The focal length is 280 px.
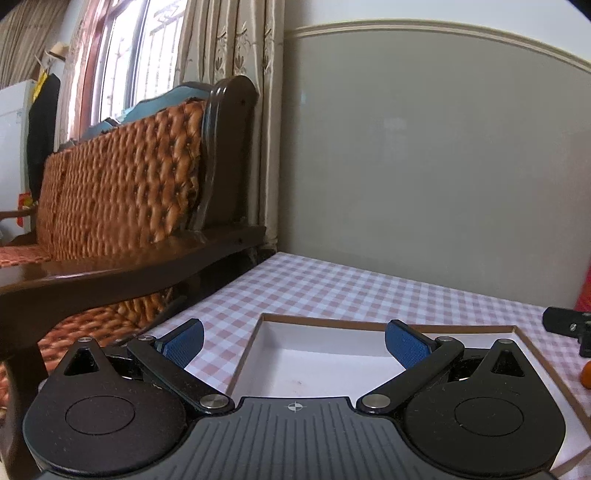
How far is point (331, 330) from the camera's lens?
0.947 feet

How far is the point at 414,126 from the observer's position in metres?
0.469

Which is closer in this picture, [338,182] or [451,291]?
[451,291]

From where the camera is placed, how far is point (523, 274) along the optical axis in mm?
427

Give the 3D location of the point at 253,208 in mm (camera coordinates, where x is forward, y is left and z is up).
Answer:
(620, 97, 107)

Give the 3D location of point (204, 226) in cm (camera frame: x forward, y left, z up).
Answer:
(50.8, 17.4, 5.3)

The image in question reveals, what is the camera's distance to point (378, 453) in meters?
0.043

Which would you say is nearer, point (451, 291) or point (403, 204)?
point (451, 291)

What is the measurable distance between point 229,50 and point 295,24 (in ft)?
0.605

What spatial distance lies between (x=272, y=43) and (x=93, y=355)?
0.660m

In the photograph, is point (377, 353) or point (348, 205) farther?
point (348, 205)

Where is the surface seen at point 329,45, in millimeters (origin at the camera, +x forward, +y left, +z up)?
(490, -76, 471)

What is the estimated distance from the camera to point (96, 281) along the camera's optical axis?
0.263m

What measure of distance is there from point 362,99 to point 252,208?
1.137 ft

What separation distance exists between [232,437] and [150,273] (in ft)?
1.151

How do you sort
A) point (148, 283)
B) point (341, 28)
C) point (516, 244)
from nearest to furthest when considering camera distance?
point (148, 283) < point (516, 244) < point (341, 28)

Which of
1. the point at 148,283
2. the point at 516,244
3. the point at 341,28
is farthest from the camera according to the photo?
the point at 341,28

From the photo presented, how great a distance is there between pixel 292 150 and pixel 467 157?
0.382m

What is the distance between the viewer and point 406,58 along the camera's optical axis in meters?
0.428

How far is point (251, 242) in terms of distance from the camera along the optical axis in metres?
0.564

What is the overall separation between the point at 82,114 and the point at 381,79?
5.645 ft

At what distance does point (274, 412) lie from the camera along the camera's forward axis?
0.057 metres

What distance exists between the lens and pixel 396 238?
1.804 ft
